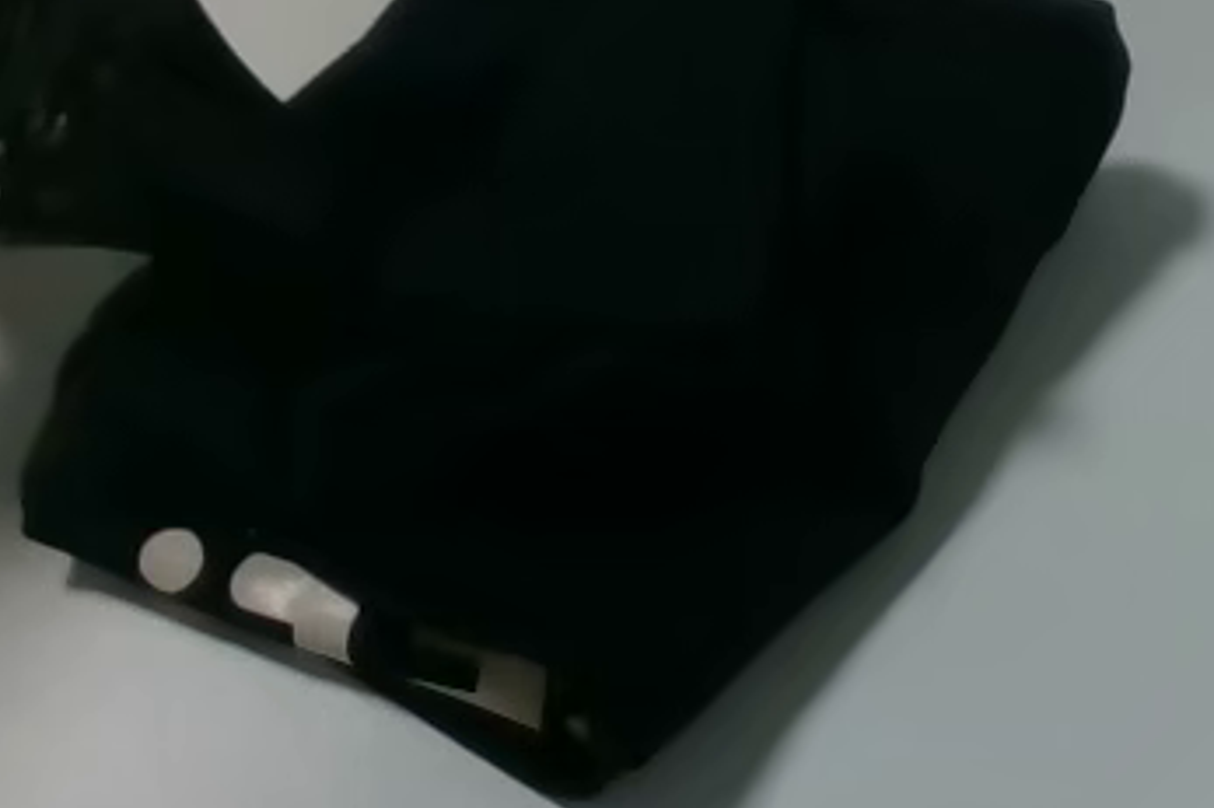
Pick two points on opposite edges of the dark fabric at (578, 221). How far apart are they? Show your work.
Physical size ≈ 15.5 cm
Endpoints: (371, 34), (903, 515)
Size in the image = √((903 − 371)² + (515 − 34)²) = 717 px
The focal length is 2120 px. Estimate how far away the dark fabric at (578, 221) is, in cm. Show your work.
Distance from the camera = focal length × physical size / size in the image = 2120 × 15.5 / 717 = 45.8 cm
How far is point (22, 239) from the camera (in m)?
0.426
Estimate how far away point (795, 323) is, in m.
0.459
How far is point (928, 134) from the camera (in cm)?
48.4
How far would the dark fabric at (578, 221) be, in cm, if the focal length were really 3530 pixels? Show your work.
Distance from the camera = focal length × physical size / size in the image = 3530 × 15.5 / 717 = 76.3 cm
